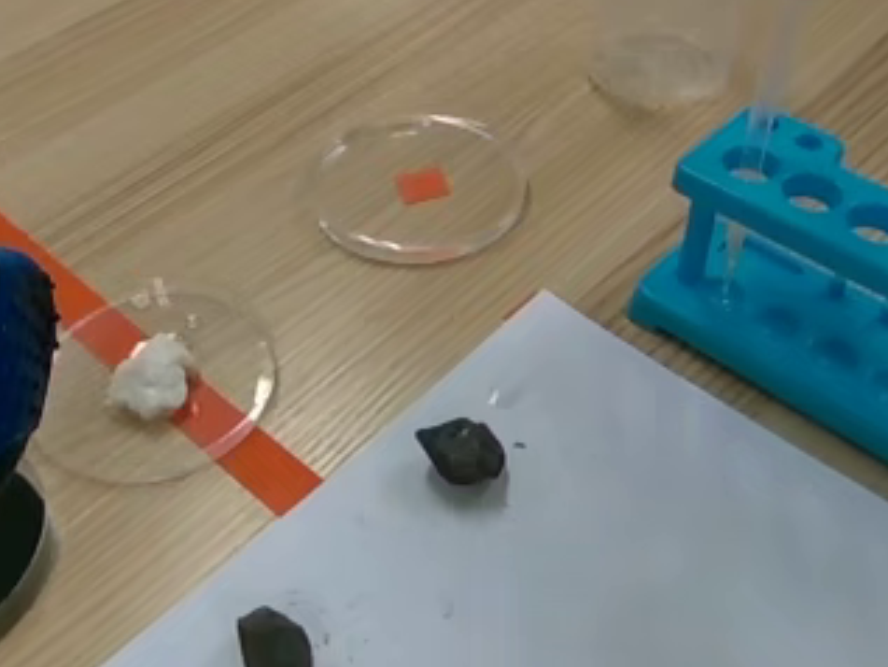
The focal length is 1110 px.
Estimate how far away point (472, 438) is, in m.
0.352
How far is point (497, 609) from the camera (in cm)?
32.7
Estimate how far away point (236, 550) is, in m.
0.347
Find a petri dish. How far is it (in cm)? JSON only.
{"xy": [410, 189], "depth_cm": 46.6}
